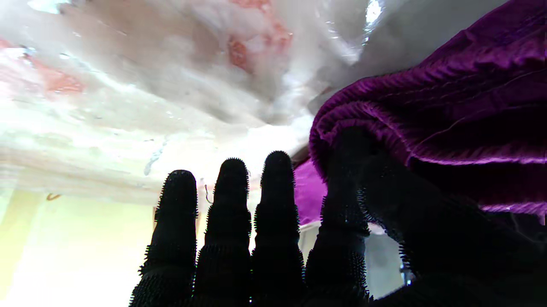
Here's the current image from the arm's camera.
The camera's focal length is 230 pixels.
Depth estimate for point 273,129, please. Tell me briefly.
Around 15.9 centimeters.
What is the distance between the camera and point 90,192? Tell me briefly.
Close to 36.4 centimeters.
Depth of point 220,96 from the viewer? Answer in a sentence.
It's 12.7 centimeters away.
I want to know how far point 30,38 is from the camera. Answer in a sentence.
It's 9.4 centimeters away.
